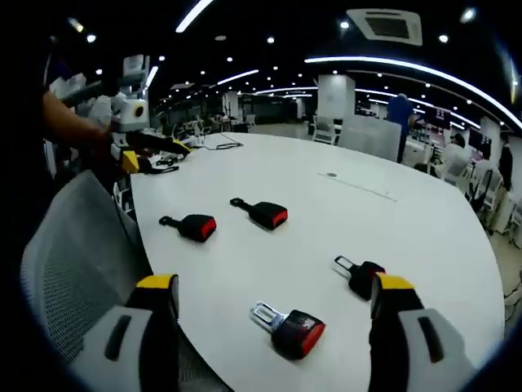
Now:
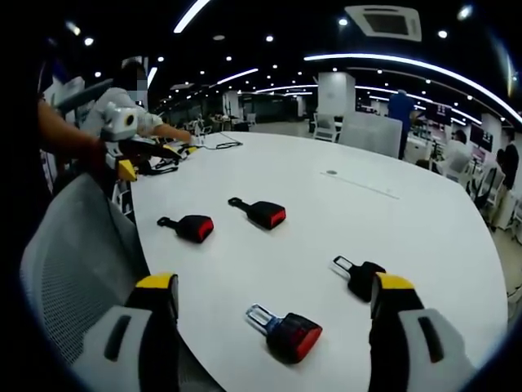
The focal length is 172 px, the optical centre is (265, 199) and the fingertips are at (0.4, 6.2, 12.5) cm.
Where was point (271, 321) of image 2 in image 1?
[275, 318]
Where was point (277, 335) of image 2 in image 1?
[282, 332]
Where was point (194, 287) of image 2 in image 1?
[197, 286]
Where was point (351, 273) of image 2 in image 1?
[351, 273]
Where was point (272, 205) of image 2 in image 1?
[274, 206]
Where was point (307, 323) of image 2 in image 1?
[310, 320]
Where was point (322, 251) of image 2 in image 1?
[323, 252]
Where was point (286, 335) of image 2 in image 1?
[291, 331]
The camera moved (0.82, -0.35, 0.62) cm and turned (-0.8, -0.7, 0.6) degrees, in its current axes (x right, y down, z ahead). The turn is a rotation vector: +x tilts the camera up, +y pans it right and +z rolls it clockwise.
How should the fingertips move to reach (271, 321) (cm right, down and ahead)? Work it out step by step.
Same point in image 1: (275, 318)
Lens distortion: too large to triangulate
Depth by eye ~ 16.3 cm
Right of the camera ~ 0.6 cm
Down from the camera ~ 14.1 cm
Offset = (right, down, depth) - fingertips = (0.6, 14.1, 16.3) - (0.4, 6.2, 12.5) = (0.2, 7.9, 3.8) cm
Is that point where the fingertips would close? no
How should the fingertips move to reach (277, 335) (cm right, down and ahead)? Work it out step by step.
Same point in image 1: (282, 332)
Lens distortion: too large to triangulate
Depth by eye ~ 13.6 cm
Right of the camera ~ 1.3 cm
Down from the camera ~ 14.1 cm
Offset = (right, down, depth) - fingertips = (1.3, 14.1, 13.6) - (0.4, 6.2, 12.5) = (0.9, 7.9, 1.1) cm
Is that point where the fingertips would close? no
